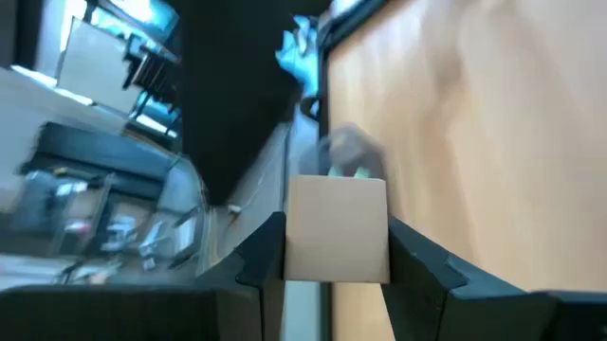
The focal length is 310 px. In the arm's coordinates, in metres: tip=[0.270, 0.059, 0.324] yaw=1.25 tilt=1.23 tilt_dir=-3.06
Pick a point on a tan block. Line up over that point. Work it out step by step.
Tan block: at (337, 230)
Where the gripper would land: below the image
Offset right in the image ≈ 0.012 m
Offset up in the image ≈ -0.011 m (measured parallel to the ground, though from here the point appears above the landing spot)
Image right, in the arm's axes = (cos(yaw), sin(yaw)) = (cos(1.25), sin(1.25)) = (0.315, 0.949)
Image up, in the arm's axes = (-sin(yaw), cos(yaw)) = (-0.949, 0.315)
Move = offset right * image right + offset up * image up = 0.012 * (0.315, 0.949) + (-0.011) * (-0.949, 0.315) = (0.014, 0.008) m
Goal = tip + move = (0.270, 0.059) + (0.014, 0.008) = (0.284, 0.067) m
Length of the move = sqrt(0.014^2 + 0.008^2) = 0.016 m
Lined up already (within 0.02 m)? 0.016 < 0.02, so yes
